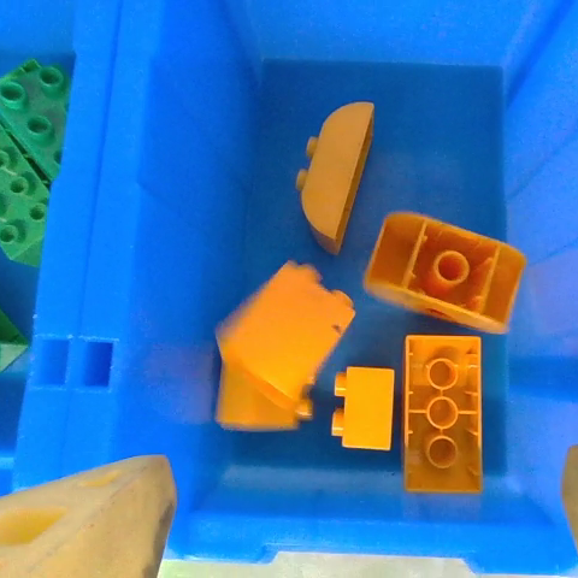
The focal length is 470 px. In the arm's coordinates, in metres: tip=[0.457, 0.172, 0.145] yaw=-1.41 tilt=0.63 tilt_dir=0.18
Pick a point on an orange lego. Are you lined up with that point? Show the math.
Orange lego: pixel (440, 270)
Going straight down, the gripper lands at: (370, 427)
Offset right in the image ≈ 0.030 m
Offset up in the image ≈ 0.062 m
Image right, in the arm's axes = (cos(yaw), sin(yaw)) = (cos(-1.41), sin(-1.41)) = (0.160, -0.987)
Image up, in the arm's axes = (-sin(yaw), cos(yaw)) = (0.987, 0.160)
Move = offset right × image right + offset up × image up = 0.030 × (0.160, -0.987) + 0.062 × (0.987, 0.160) = (0.066, -0.020) m
Goal = tip + move = (0.457, 0.172) + (0.066, -0.020) = (0.523, 0.152) m
Length of the move = √(0.066² + (-0.020)²) = 0.069 m
Lined up (within 0.02 m)? 0.069 ≥ 0.02, so no
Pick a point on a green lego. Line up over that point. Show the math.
Green lego: pixel (9, 195)
Going straight down, the gripper lands at: (370, 427)
Offset right in the image ≈ -0.161 m
Offset up in the image ≈ 0.105 m
Image right, in the arm's axes = (cos(yaw), sin(yaw)) = (cos(-1.41), sin(-1.41)) = (0.160, -0.987)
Image up, in the arm's axes = (-sin(yaw), cos(yaw)) = (0.987, 0.160)
Move = offset right × image right + offset up × image up = -0.161 × (0.160, -0.987) + 0.105 × (0.987, 0.160) = (0.078, 0.176) m
Goal = tip + move = (0.457, 0.172) + (0.078, 0.176) = (0.535, 0.348) m
Length of the move = √(0.078² + 0.176²) = 0.193 m
Lined up before the move (within 0.02 m)? 0.193 ≥ 0.02, so no
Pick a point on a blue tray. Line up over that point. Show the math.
Blue tray: pixel (528, 114)
Going straight down, the gripper lands at: (370, 427)
Offset right in the image ≈ 0.074 m
Offset up in the image ≈ 0.131 m
Image right, in the arm's axes = (cos(yaw), sin(yaw)) = (cos(-1.41), sin(-1.41)) = (0.160, -0.987)
Image up, in the arm's axes = (-sin(yaw), cos(yaw)) = (0.987, 0.160)
Move = offset right × image right + offset up × image up = 0.074 × (0.160, -0.987) + 0.131 × (0.987, 0.160) = (0.141, -0.052) m
Goal = tip + move = (0.457, 0.172) + (0.141, -0.052) = (0.598, 0.120) m
Length of the move = √(0.141² + (-0.052)²) = 0.150 m
Lined up before the move (within 0.02 m)? 0.150 ≥ 0.02, so no
